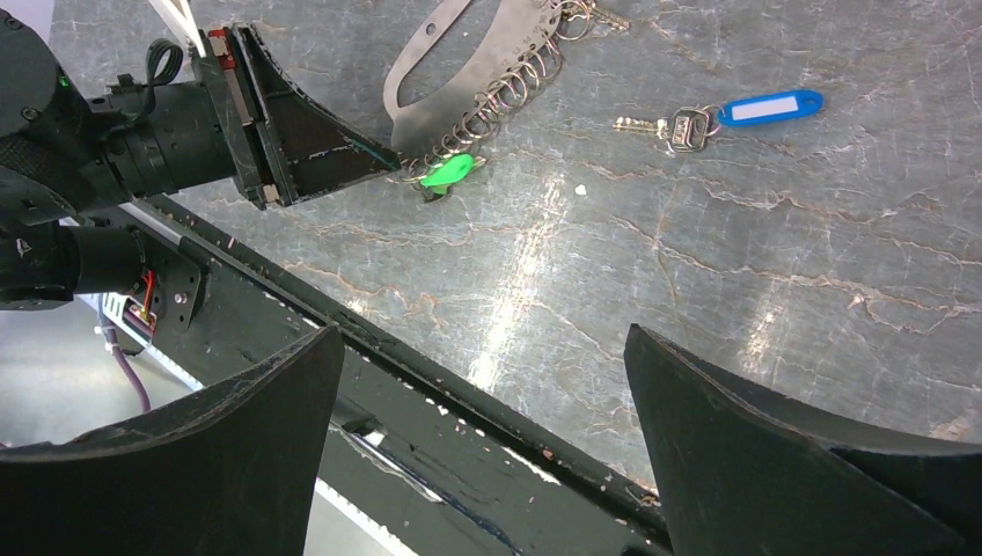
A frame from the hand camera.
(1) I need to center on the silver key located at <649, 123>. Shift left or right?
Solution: right
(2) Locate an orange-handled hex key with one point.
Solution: not in view
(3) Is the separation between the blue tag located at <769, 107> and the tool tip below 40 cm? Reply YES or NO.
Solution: YES
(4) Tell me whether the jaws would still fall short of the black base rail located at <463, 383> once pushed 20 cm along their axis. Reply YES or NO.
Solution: NO
